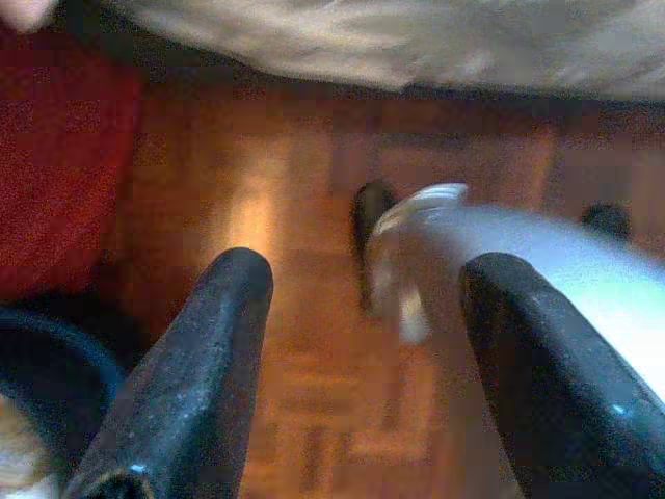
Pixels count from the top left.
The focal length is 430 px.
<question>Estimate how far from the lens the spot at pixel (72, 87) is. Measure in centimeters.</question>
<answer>From where the picture was taken, the spot at pixel (72, 87) is about 46.5 cm away.</answer>
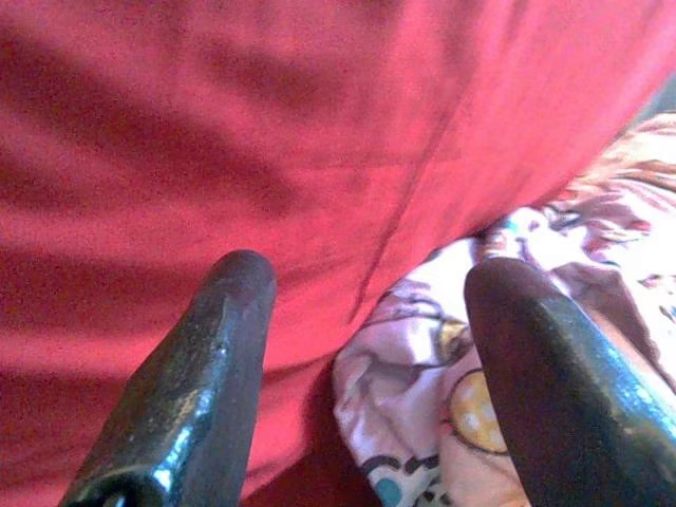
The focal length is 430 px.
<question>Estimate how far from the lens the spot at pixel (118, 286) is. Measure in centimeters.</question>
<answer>From where the picture was taken, the spot at pixel (118, 286) is about 13.5 cm away.</answer>
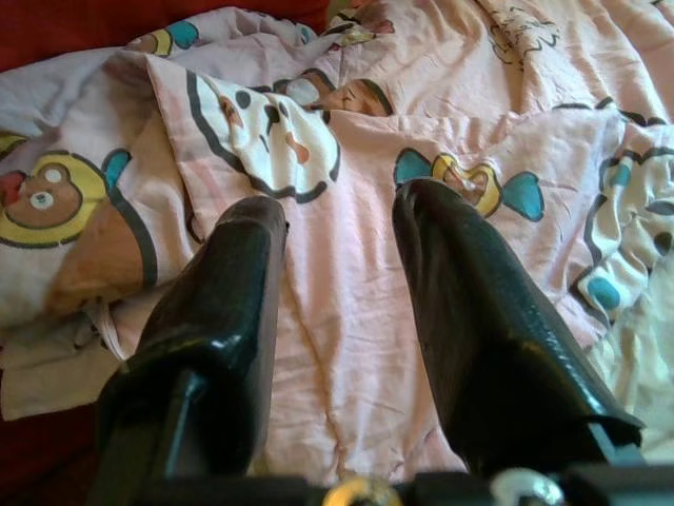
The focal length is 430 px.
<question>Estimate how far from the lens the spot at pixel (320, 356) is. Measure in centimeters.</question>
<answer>From where the picture was taken, the spot at pixel (320, 356) is about 30.8 cm away.</answer>
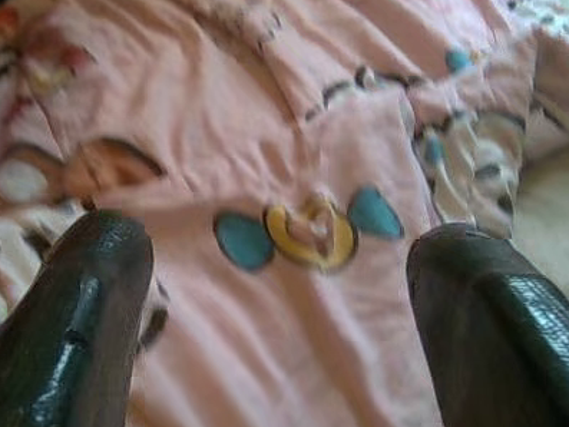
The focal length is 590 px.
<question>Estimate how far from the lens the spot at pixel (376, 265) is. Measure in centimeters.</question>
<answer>From where the picture was taken, the spot at pixel (376, 265) is about 41.8 cm away.</answer>
